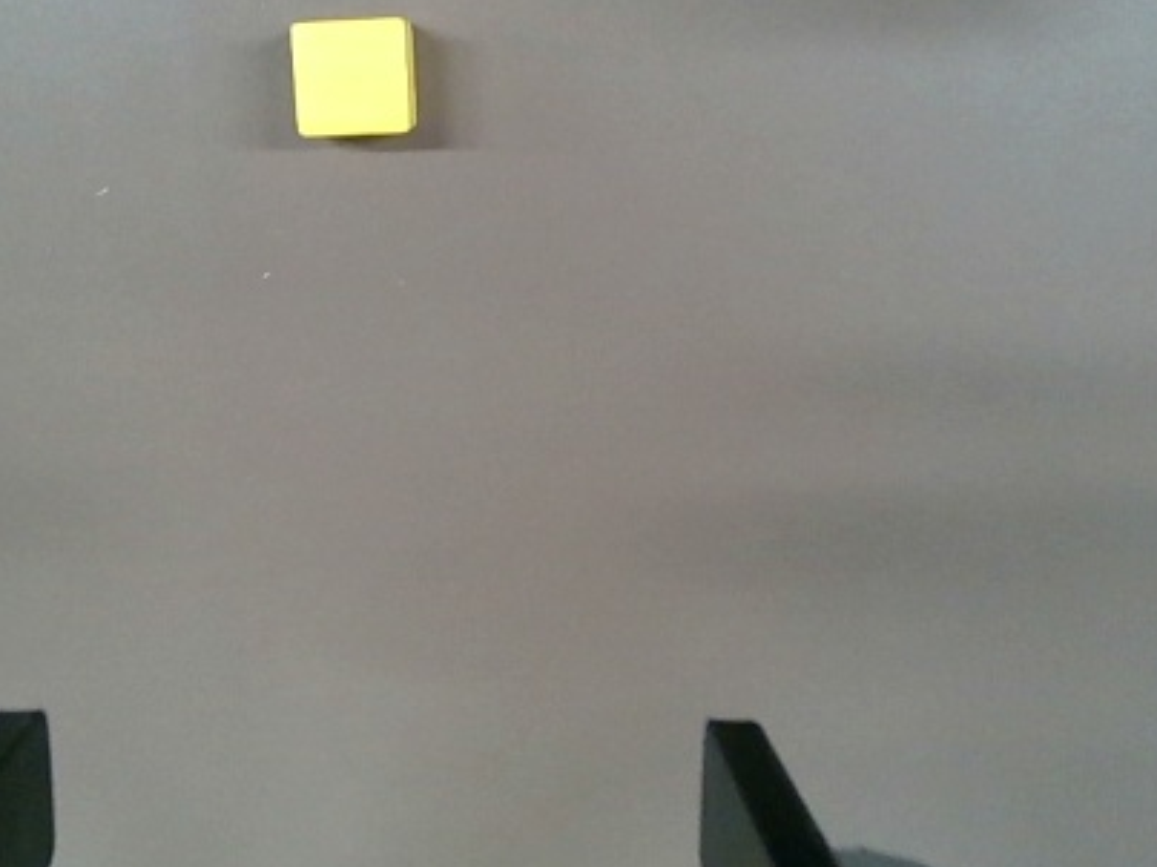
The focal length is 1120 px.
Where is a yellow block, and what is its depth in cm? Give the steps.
Location: (354, 64)
Opposite edges: (293, 81), (410, 75)
Size in the image = sqrt((410 - 293)^2 + (81 - 75)^2) = 117 px
Physical size: about 5.1 cm
Depth = focal length * physical size / size in the image = 1120 * 5.1 / 117 = 48.8 cm
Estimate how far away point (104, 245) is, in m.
0.55
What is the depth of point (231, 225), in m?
0.55
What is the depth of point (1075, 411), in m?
0.55
